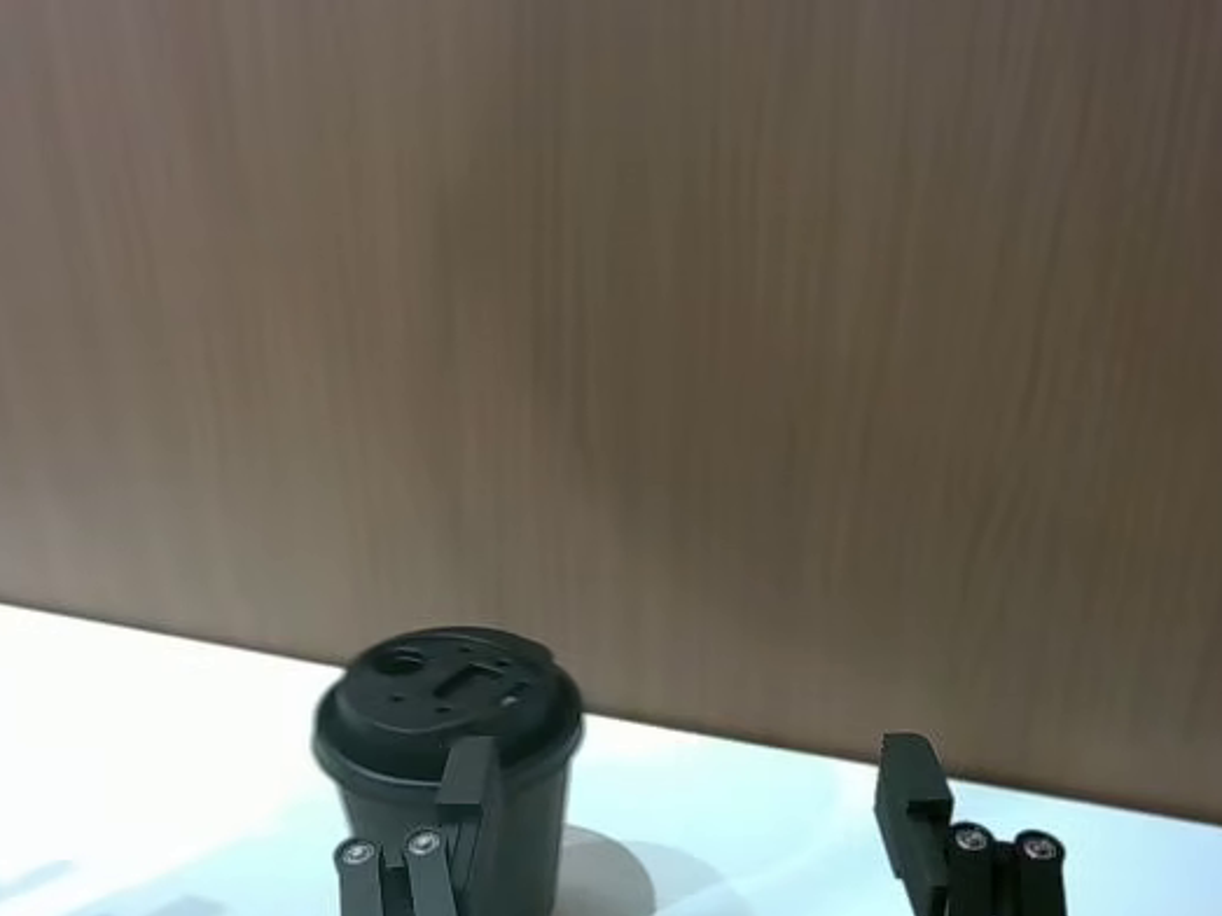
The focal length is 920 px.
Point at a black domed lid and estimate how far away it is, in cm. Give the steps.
Position in the image: (419, 690)
Edges: (319, 719), (575, 687)
Size in pixels = sqrt((575 - 319)**2 + (719 - 687)**2) = 258 px
True size ~ 8.4 cm
Distance from the camera = focal length * true size / size in pixels = 920 * 8.4 / 258 = 30.0 cm
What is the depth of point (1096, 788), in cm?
41.8
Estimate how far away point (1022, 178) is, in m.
0.335
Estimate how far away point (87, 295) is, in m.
0.489
